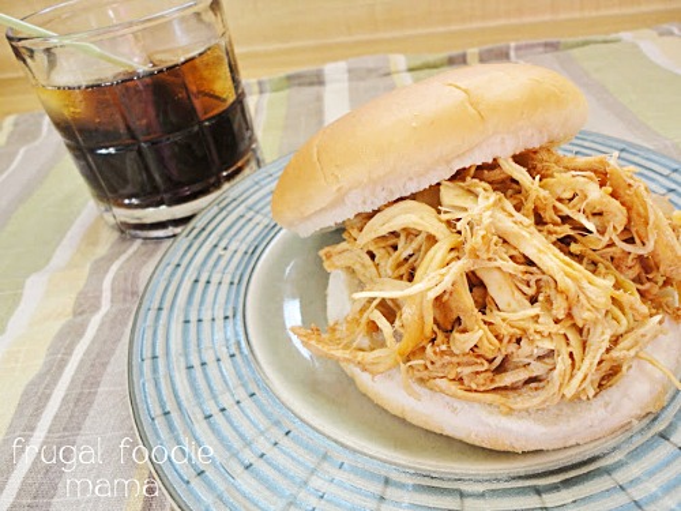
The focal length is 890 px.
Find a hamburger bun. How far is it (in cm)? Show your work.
Pixel: (424, 141)
Edge pixels: (271, 203), (571, 83)
Span in pixels = sqrt((571 - 271)^2 + (203 - 83)^2) = 323 px
Physical span ≈ 10.2 cm
Depth = focal length * physical span / span in pixels = 890 * 10.2 / 323 = 28.1 cm
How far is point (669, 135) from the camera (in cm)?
38.2
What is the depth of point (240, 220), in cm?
35.3
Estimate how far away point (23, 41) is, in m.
0.336
